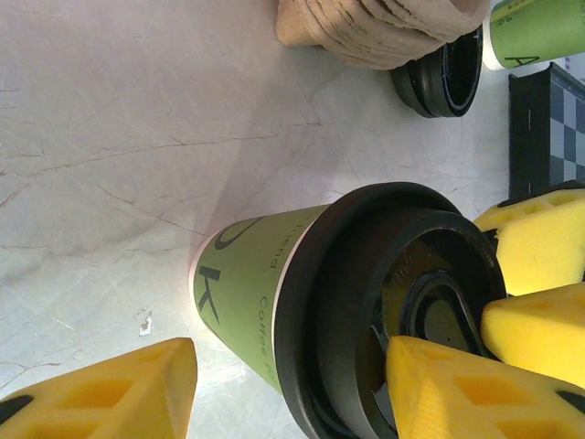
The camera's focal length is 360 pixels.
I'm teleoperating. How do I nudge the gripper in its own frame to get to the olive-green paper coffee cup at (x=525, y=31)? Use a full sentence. The hand-frame displacement from the fingertips to the olive-green paper coffee cup at (x=525, y=31) is 22.1 centimeters right, 8.5 centimeters up and 30.6 centimeters forward.
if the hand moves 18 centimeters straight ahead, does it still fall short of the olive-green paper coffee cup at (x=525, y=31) Yep.
